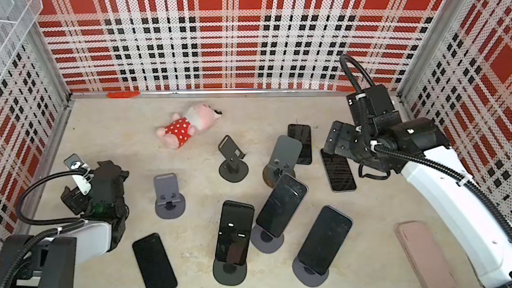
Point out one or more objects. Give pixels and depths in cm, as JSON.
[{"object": "pink plush toy red dress", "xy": [200, 118], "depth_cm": 108.1}, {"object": "dark stand", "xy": [226, 273], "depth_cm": 85.4}]
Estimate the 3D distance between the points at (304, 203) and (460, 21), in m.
0.684
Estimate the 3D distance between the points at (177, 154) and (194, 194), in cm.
14.4
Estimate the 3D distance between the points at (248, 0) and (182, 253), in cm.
70.4
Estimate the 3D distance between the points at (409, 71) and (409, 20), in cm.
19.8
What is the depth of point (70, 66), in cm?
118.3
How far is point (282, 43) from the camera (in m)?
1.148
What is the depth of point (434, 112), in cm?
111.4
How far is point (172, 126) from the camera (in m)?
1.073
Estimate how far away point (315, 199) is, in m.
0.996
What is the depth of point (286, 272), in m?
0.859
